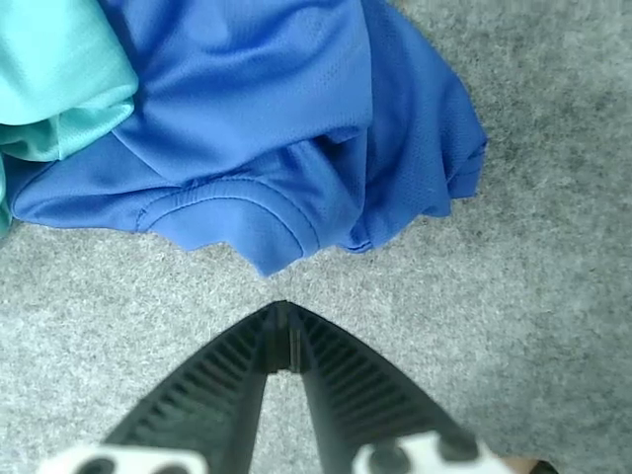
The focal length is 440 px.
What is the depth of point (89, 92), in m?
0.150
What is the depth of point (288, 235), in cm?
14.7
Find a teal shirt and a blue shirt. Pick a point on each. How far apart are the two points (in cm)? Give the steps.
Teal shirt: at (49, 79), depth ≈ 14.1 cm
Blue shirt: at (276, 128), depth ≈ 14.9 cm
Gap in the image plane ≈ 7.2 cm
Depth gap = 14.9 − 14.1 = 0.8 cm
Distance = √(gap in the image plane² + depth gap²) = √(7.2² + 0.8²) = 7.2 cm
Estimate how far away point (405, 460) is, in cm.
7.3
